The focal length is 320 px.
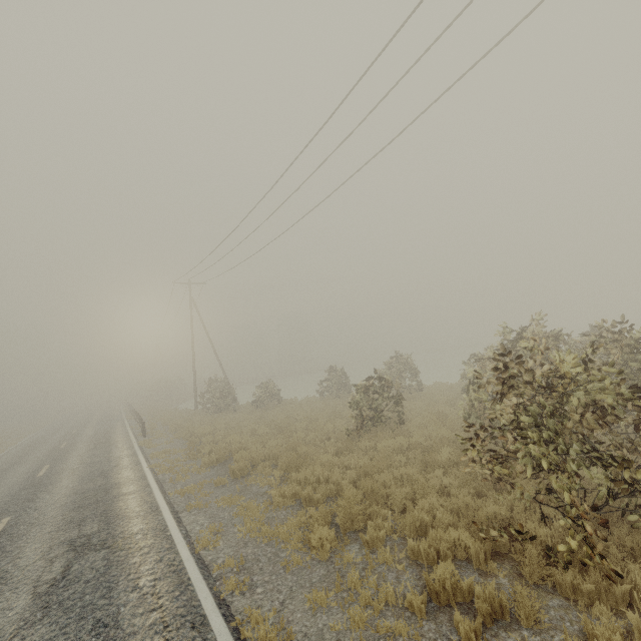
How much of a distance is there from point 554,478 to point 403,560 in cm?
273

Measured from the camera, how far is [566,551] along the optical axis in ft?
15.0

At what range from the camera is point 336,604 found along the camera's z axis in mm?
4531

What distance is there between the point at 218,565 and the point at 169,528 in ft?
7.63

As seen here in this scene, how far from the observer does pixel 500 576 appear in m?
4.64

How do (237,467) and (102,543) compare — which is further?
(237,467)

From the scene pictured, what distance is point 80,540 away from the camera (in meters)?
7.16

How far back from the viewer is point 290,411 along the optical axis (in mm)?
19609

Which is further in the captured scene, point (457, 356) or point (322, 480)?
point (457, 356)

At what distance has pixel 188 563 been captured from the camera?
5816mm

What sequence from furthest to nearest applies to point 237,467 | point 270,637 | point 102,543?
point 237,467 → point 102,543 → point 270,637

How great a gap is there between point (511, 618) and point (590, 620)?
2.69 ft

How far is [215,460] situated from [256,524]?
5.62 m

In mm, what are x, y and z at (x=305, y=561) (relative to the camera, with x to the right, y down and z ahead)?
(-255, 4222, 5617)

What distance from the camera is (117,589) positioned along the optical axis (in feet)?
17.3

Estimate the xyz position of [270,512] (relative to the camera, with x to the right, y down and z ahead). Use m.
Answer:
(-1.18, 4.57, 7.64)

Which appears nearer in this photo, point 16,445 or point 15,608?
point 15,608

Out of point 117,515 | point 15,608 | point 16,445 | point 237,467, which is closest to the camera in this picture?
point 15,608

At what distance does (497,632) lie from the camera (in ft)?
12.4

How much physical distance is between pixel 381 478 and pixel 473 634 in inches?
170

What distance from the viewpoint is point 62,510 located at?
358 inches
